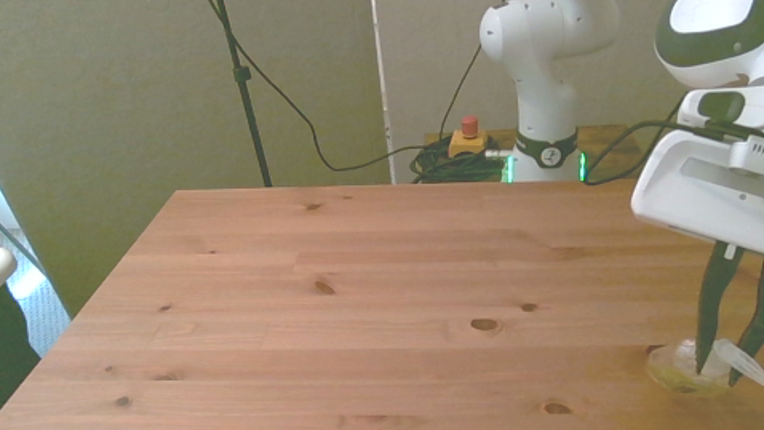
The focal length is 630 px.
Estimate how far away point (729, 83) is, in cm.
52.5
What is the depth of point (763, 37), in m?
0.470
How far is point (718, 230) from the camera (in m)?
0.470
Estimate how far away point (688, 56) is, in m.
0.511
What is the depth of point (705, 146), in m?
0.475
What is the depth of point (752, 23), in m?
0.470
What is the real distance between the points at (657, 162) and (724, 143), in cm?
4.9
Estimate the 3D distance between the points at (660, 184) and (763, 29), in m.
0.136
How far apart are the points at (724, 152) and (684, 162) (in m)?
0.029
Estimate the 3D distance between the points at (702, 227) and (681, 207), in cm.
2.2
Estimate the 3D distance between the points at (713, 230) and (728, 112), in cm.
8.8
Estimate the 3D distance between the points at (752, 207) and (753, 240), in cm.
2.5
